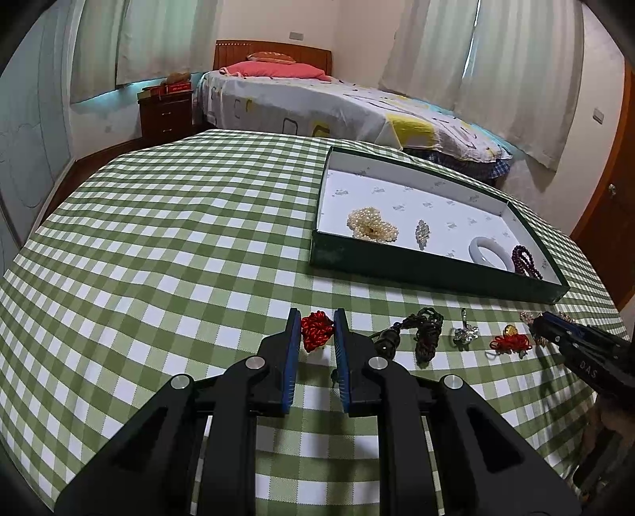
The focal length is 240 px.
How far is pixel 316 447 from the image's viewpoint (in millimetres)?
101

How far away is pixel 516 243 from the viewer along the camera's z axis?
293 mm

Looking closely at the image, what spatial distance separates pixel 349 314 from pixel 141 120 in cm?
211.4

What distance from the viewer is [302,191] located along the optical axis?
286 millimetres

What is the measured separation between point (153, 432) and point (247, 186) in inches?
10.74

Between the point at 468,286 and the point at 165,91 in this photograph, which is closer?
the point at 468,286

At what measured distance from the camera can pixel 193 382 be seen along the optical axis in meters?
0.065

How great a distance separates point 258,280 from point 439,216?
249 mm

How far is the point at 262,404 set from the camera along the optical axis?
6.4cm

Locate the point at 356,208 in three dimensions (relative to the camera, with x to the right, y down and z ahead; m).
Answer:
(0.044, -0.055, 0.274)

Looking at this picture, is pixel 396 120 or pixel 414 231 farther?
pixel 396 120

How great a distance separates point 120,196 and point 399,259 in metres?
0.333

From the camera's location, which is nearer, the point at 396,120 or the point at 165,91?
the point at 396,120

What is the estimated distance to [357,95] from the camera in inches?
30.98

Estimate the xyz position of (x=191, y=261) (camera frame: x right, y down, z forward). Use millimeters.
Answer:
(-103, 4, 181)

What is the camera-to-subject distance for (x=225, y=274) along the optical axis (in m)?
0.178

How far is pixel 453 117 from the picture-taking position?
1427 millimetres
